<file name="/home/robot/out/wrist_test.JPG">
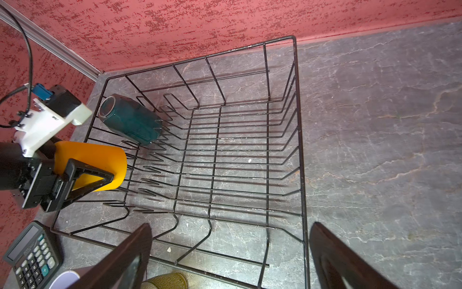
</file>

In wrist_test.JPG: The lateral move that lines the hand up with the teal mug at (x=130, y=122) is 8.2 inches to the left.
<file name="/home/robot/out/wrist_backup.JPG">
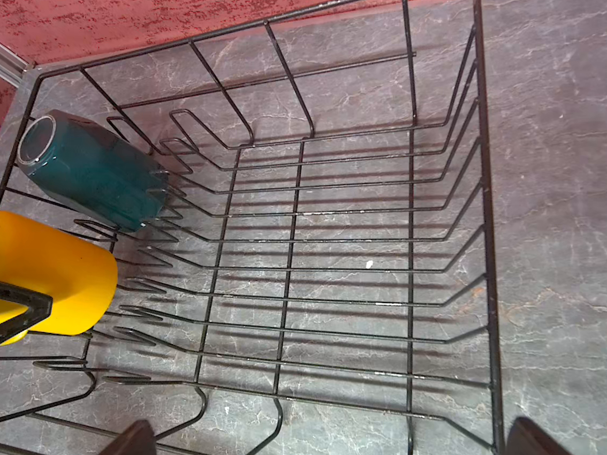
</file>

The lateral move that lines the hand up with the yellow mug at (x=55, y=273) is 8.6 inches to the left.
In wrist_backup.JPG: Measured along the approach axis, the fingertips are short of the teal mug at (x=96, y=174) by 10.0 inches.
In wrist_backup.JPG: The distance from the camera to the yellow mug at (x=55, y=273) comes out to 11.4 inches.
